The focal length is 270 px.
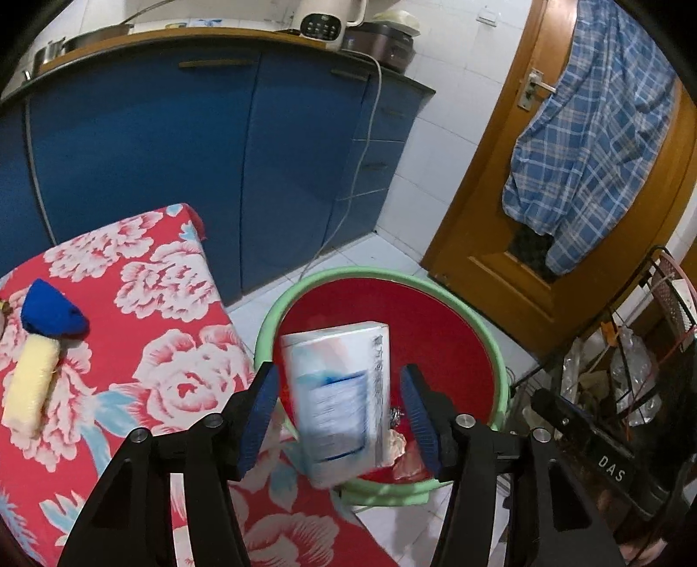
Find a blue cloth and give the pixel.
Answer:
(52,311)

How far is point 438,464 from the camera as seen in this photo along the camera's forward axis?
0.213ft

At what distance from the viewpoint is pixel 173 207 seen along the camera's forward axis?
0.28 m

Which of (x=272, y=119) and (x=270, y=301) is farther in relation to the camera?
(x=270, y=301)

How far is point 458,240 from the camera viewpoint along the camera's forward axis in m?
1.03

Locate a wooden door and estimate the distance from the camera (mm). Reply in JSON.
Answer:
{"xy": [533, 291], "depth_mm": 911}

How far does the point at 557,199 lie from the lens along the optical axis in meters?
0.63

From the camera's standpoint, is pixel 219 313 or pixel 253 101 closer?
pixel 219 313

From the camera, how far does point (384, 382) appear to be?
109mm

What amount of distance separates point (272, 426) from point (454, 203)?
42.40 inches

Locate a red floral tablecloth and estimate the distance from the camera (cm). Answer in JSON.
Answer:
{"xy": [165, 314], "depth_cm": 18.8}

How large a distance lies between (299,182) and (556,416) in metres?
0.78

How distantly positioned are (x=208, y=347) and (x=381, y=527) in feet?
2.01

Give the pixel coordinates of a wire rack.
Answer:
[631, 370]

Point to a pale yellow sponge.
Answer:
(30,388)

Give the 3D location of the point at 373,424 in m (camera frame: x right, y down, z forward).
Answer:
(0.013, 0.053, 0.104)

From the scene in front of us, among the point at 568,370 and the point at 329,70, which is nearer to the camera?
the point at 329,70

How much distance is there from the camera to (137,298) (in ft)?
0.62

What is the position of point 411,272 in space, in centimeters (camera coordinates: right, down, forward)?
(31.8, -11.9, 122.0)

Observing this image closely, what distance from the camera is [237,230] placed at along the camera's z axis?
0.67 m

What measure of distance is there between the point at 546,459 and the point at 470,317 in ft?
0.83

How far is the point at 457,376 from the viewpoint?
307mm
